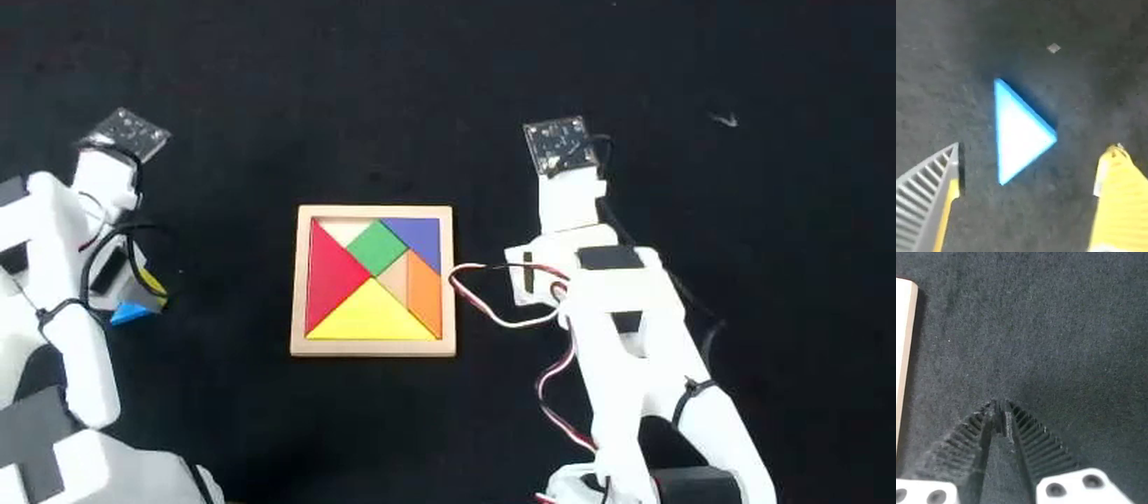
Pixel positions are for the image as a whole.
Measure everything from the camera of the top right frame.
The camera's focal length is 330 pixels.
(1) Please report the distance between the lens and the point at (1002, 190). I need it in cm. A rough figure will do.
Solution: 16 centimetres
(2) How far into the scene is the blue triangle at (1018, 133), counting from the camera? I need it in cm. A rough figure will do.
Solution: 15 centimetres
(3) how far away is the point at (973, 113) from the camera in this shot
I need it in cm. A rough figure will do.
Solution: 15 centimetres
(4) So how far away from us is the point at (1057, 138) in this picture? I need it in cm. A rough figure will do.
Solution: 15 centimetres
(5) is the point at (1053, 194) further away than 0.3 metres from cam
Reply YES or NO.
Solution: NO
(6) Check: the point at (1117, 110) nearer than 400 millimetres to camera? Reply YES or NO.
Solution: YES
